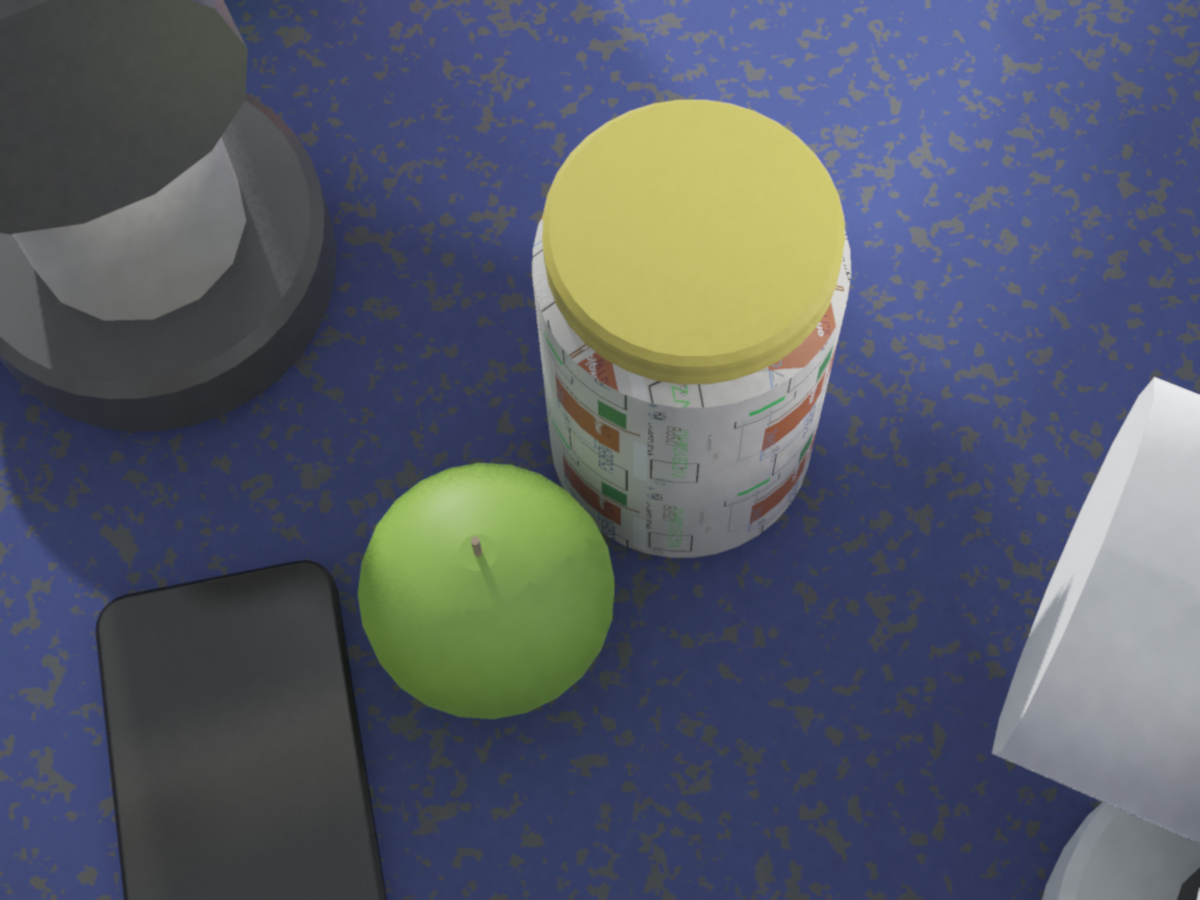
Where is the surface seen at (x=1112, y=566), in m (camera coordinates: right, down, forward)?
(0.122, 0.028, 0.447)

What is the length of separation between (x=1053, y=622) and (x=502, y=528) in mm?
155

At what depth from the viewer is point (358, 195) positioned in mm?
656

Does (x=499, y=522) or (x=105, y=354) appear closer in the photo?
(x=499, y=522)

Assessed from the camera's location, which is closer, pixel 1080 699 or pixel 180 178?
pixel 1080 699

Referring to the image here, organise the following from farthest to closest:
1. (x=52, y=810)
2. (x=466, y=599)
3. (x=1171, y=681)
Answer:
1. (x=52, y=810)
2. (x=466, y=599)
3. (x=1171, y=681)

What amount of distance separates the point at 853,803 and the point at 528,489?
0.140m

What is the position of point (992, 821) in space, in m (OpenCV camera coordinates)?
(0.119, 0.113, 0.570)

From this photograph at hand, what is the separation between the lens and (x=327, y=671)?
583 millimetres

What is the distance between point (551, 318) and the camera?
49.5 cm

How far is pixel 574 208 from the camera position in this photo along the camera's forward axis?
1.595 feet

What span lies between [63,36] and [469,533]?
17.6 cm

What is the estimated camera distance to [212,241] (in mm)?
588

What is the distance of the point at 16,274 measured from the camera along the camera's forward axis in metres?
0.607

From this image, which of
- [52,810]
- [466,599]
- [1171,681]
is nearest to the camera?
[1171,681]

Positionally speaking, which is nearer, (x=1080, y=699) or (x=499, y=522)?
(x=1080, y=699)

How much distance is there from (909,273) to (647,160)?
0.177m

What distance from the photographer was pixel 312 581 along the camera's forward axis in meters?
0.594

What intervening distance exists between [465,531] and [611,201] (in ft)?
0.353

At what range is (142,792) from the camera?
570mm

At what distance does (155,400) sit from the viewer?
597mm

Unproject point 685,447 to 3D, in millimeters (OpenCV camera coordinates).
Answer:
(23, -1, 511)

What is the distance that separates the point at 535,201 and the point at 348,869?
238mm
